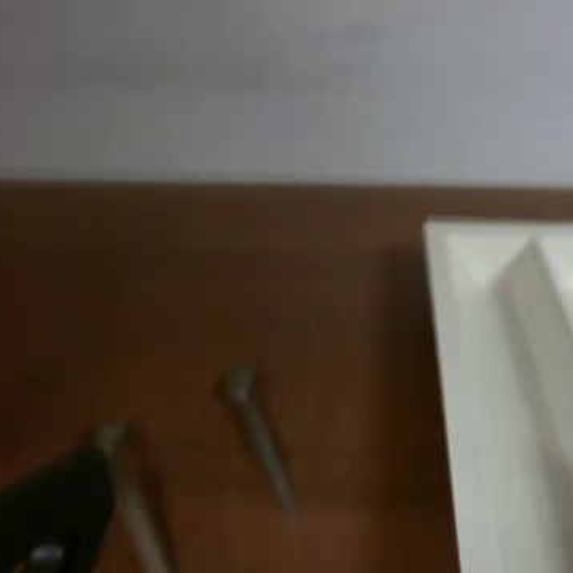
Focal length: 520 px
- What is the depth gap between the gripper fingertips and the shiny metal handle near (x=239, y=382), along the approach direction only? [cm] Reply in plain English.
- The approach-axis offset between the TCP and the shiny metal handle near (x=239, y=382) is 22.1 centimeters.
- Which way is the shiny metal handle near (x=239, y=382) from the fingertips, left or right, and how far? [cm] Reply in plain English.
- The lateral move that lines the hand up with the shiny metal handle near (x=239, y=382) is 8.3 centimeters to the left.
